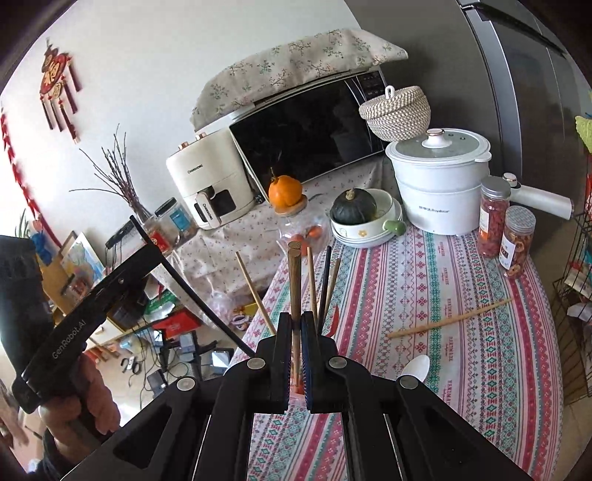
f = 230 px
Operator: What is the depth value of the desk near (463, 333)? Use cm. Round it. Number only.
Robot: 27
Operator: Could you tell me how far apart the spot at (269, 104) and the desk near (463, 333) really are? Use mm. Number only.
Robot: 641
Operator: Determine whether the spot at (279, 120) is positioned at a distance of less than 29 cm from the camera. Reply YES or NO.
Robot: NO.
